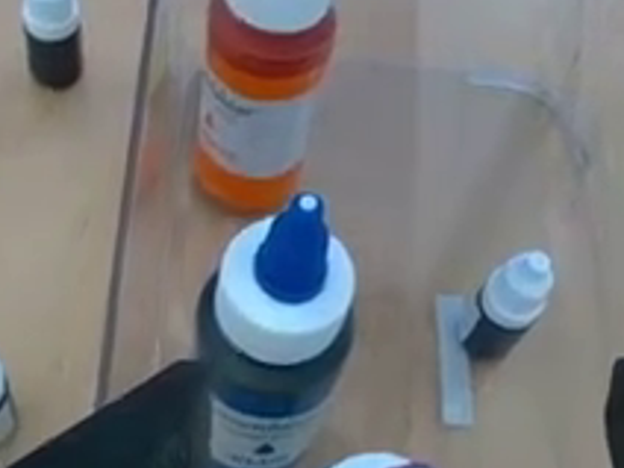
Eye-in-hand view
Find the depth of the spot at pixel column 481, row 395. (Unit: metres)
0.294
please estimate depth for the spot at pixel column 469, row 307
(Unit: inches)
11.8
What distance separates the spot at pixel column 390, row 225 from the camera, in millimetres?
323
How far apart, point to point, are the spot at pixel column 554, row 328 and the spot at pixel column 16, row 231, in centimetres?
17.6
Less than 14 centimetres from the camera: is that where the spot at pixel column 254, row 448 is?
No.
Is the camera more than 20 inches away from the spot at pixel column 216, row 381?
No.
